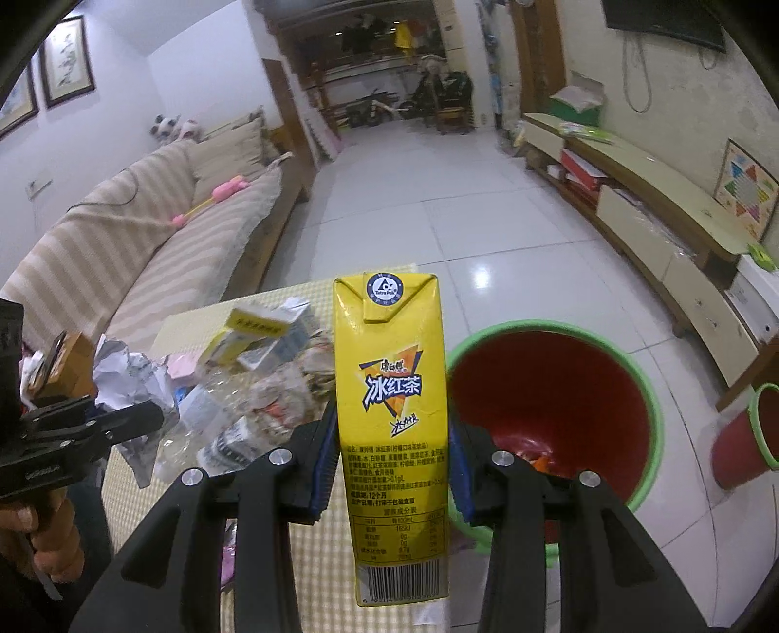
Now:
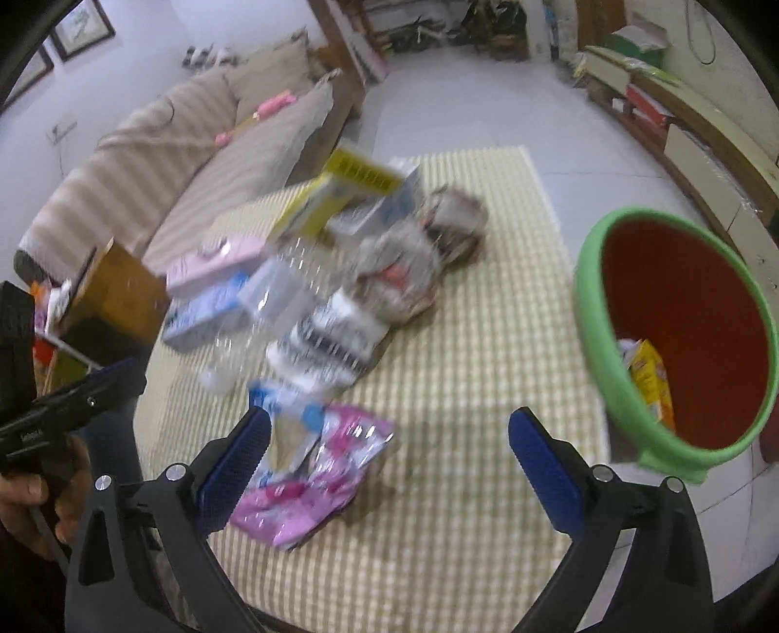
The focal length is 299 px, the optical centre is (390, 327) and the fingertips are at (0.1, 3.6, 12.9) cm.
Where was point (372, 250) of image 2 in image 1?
[258, 392]
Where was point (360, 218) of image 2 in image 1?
[259, 357]
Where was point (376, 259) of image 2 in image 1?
[261, 399]
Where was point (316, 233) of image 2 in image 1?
[231, 362]
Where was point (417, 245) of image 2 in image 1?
[293, 387]
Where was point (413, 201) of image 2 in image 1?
[307, 333]
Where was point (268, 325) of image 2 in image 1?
[198, 436]
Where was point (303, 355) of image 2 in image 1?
[220, 461]
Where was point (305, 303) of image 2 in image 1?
[223, 420]
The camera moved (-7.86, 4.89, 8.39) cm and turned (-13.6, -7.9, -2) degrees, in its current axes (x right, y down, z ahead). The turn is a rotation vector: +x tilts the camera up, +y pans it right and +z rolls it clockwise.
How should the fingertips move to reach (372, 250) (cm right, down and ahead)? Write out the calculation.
Match in image 1: (258, 392)
Lens distortion: too large to triangulate
Estimated depth ~ 21.0 cm
Right of the camera = (x - centre x) * depth / focal length = (372 - 390) * 21.0 / 299 = -1.3 cm
Down from the camera = (y - centre y) * depth / focal length = (250 - 327) * 21.0 / 299 = -5.4 cm
Offset = (right, down, depth) - fingertips = (-1.3, -5.4, 21.0) - (0.1, 3.6, 12.9) = (-1.4, -9.0, 8.1) cm
Would the fingertips close on that exact spot? no
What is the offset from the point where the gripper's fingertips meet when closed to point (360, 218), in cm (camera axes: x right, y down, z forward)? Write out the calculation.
Match in image 1: (259, 357)
Lens distortion: too large to triangulate
Estimated depth ~ 25.8 cm
Right of the camera ~ -2.8 cm
Down from the camera ~ -9.9 cm
Offset = (right, down, depth) - fingertips = (-2.8, -9.9, 25.8) - (0.1, 3.6, 12.9) = (-2.9, -13.5, 12.9) cm
Would the fingertips close on that exact spot? no
